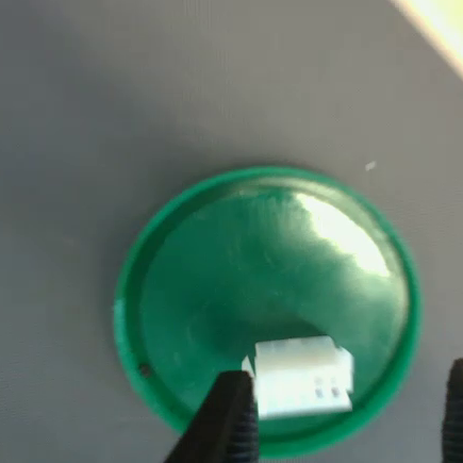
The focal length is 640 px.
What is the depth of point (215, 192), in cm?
16.8
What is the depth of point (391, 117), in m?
0.169
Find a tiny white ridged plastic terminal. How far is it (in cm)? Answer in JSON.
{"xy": [296, 378], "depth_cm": 16.4}
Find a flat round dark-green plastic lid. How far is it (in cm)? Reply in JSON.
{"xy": [192, 269], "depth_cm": 17.4}
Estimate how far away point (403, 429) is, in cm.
15.5
